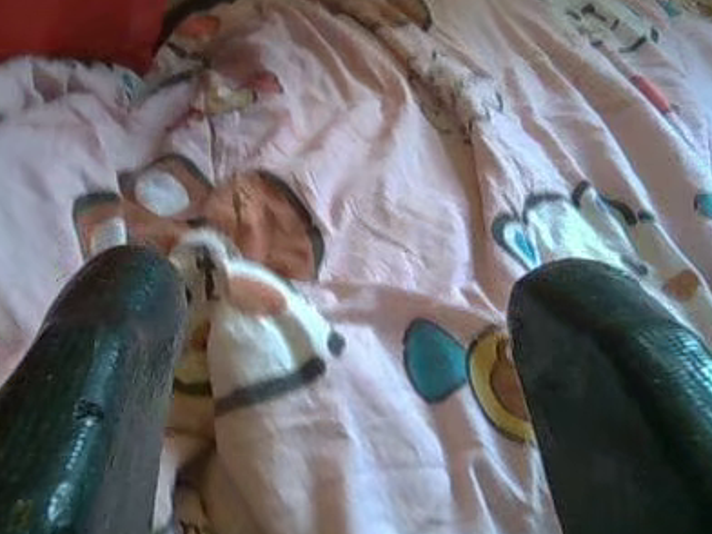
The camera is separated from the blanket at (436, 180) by 618 mm.
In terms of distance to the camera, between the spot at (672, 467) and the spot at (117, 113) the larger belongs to the spot at (117, 113).
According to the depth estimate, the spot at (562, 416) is 92 mm from the camera.
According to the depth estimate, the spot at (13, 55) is 536 mm from the camera.
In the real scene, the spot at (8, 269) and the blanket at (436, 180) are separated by 351 mm, point to point.
